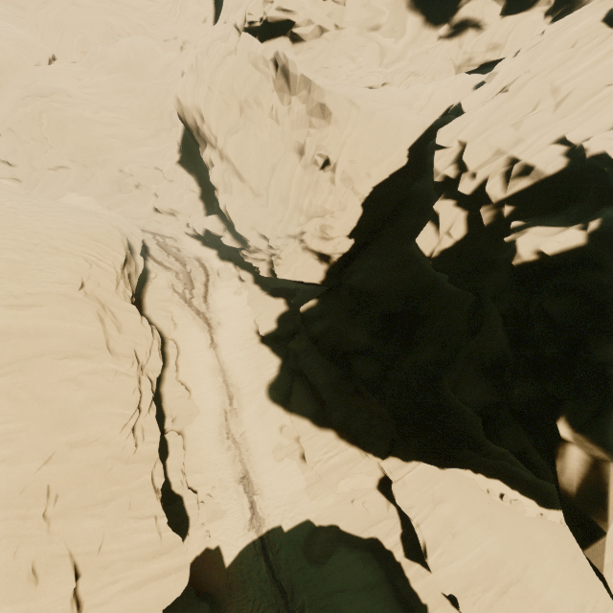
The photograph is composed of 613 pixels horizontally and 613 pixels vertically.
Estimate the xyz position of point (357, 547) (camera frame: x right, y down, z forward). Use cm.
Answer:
(318, 1495, 1902)

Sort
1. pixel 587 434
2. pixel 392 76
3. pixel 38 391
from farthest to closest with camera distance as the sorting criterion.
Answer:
pixel 392 76, pixel 38 391, pixel 587 434

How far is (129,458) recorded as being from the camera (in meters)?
14.4

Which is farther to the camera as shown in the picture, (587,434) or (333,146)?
(333,146)

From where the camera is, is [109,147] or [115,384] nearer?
[115,384]

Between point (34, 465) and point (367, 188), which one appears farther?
point (367, 188)

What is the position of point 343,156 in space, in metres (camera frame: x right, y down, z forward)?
(2.22, -9.03, 18.47)

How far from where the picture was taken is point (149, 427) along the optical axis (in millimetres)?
16062

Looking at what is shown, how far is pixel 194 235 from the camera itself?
3142cm

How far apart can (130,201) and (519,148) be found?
35062 millimetres

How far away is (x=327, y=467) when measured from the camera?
832 inches

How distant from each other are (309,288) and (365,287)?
12657 mm

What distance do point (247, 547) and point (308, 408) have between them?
9067 mm

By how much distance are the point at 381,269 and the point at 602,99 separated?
1050cm

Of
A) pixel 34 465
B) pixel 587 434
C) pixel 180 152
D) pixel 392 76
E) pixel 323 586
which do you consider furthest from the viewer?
pixel 180 152

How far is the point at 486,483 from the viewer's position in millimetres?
19859

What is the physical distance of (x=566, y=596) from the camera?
1655 centimetres

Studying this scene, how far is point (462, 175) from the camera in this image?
1227 centimetres

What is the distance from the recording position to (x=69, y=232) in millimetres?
17391

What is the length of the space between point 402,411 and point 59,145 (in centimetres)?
4008

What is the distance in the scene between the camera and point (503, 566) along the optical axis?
1711 cm

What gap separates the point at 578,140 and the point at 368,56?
18501mm

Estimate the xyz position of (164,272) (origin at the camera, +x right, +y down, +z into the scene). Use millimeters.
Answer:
(-13284, -3176, 28625)
